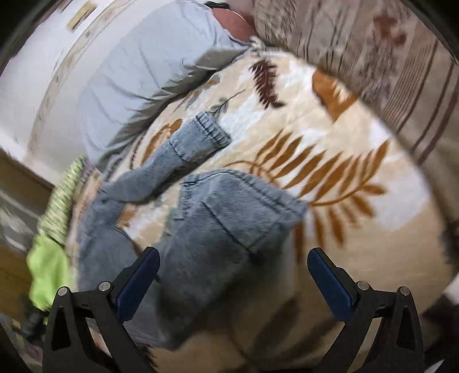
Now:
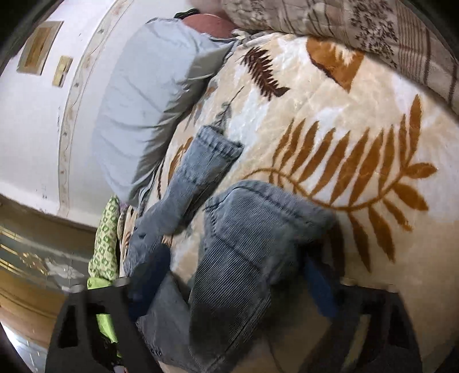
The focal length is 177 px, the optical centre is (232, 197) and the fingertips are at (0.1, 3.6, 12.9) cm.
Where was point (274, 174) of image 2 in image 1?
[255, 168]
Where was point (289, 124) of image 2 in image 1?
[277, 132]
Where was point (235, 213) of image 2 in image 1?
[222, 189]
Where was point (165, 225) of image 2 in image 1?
[136, 193]
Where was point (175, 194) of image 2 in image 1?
[159, 164]
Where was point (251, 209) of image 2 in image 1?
[236, 190]
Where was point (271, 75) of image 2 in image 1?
[273, 88]
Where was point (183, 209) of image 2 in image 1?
[161, 180]
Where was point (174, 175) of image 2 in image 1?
[161, 147]
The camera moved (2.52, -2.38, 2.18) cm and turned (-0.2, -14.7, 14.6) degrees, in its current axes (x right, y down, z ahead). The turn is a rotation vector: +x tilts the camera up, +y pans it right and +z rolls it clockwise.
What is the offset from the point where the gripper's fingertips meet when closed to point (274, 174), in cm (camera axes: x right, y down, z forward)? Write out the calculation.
Match in image 1: (255, 168)
Lens distortion: small
Corrected for the turn = (255, 168) rotated by (0.2, 14.7, -14.6) degrees = (294, 154)
Parallax in x = 294 - 274 = 20 px
Pixels from centre = 294 - 232 = 62 px
Depth = (focal length * move right - pixels from centre * move ahead) / parallax = (177 * 2.52 - 62 * 2.18) / 20 = (446.04 - 135.16) / 20 = 310.88 / 20 = 15.5 cm
Right of the camera = (x - centre x) * depth / focal length = (274 - 232) * 15.5 / 177 = 3.7 cm
Down from the camera = (y - centre y) * depth / focal length = (174 - 197) * 15.5 / 177 = -2.0 cm
From the fingertips = (right, down, depth) - fingertips = (3.7, -2.0, 15.5) - (0.1, 3.6, 12.9) = (3.6, -5.6, 2.6) cm
Would closing now pinch that exact spot? no
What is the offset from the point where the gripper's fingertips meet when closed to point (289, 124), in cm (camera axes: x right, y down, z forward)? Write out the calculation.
Match in image 1: (277, 132)
Lens distortion: too large to triangulate
Depth ~ 16.0 cm
Right of the camera ~ 5.6 cm
Down from the camera ~ -7.3 cm
From the fingertips = (right, down, depth) - fingertips = (5.6, -7.3, 16.0) - (0.1, 3.6, 12.9) = (5.5, -10.9, 3.1) cm
Would closing now pinch that exact spot? no
